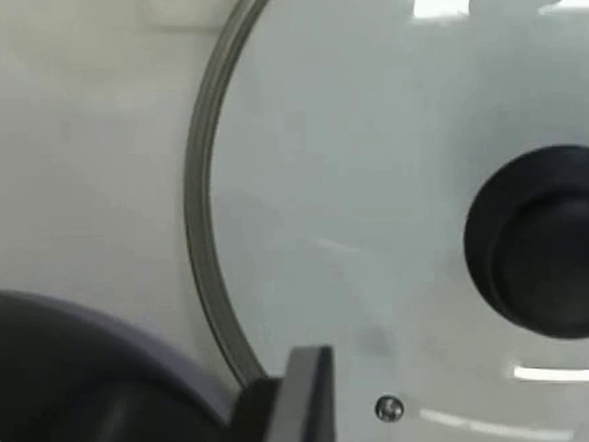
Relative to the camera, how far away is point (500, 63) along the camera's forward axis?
32.1cm

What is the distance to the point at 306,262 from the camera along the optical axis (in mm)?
354

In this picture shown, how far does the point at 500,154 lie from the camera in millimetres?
329

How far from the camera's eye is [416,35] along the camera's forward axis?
0.325 meters

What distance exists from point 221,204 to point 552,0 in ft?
0.438

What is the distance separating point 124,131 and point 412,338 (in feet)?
0.412

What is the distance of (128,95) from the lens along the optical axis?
0.352 meters

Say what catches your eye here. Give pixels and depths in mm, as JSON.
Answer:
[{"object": "worktop", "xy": [64, 178], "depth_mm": 365}]

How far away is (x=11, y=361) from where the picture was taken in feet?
1.001

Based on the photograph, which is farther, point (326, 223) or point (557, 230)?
point (326, 223)

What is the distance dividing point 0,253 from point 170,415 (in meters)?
0.104

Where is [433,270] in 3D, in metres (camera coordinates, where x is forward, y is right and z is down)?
(0.345, 0.050, 0.018)

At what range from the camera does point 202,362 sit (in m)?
0.375

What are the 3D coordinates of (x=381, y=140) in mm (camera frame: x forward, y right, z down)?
(336, 30, -27)

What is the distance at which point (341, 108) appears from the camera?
1.103 ft

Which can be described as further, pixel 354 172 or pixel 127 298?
pixel 127 298
